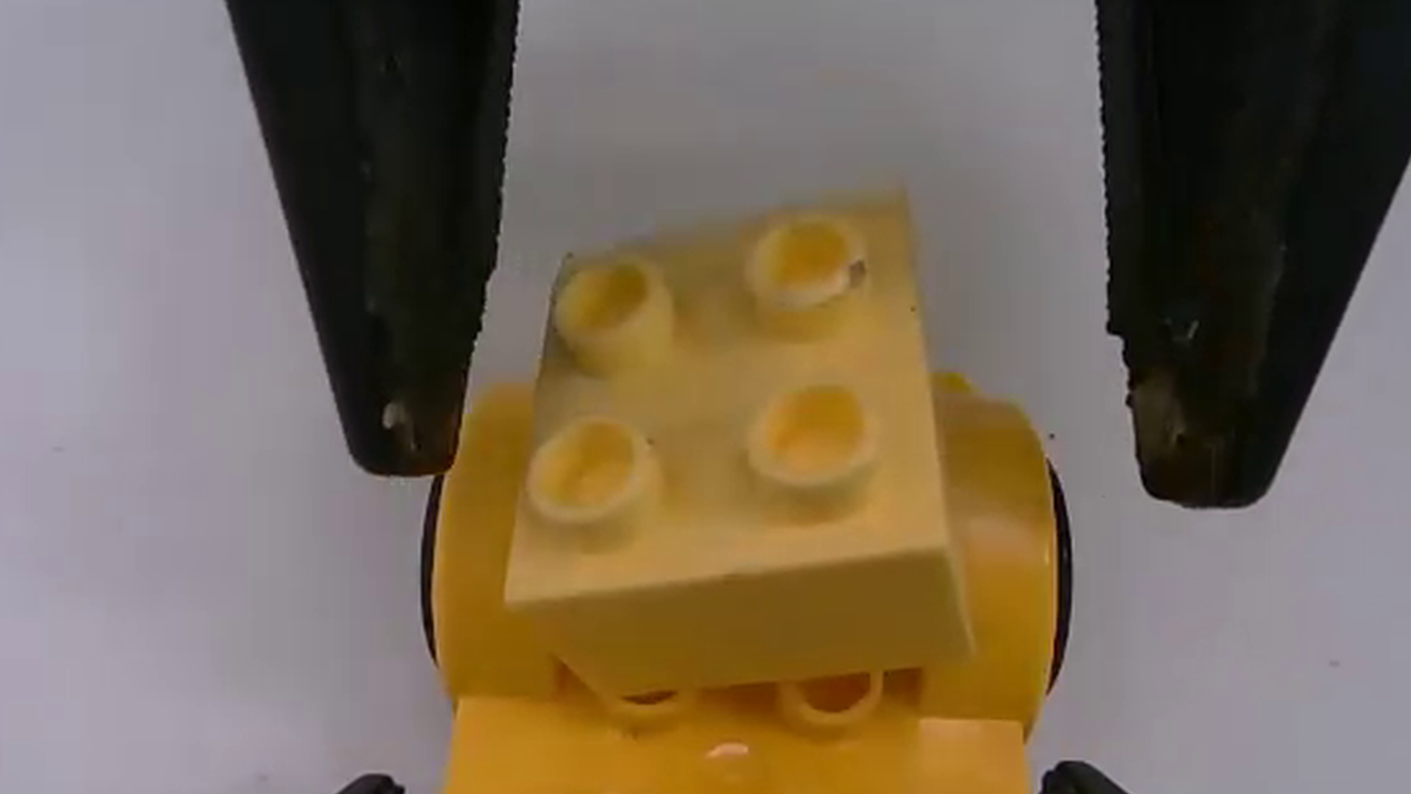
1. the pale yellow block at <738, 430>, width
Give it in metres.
0.03 m wide.
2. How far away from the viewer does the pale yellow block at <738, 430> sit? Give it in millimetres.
Close to 78 mm.
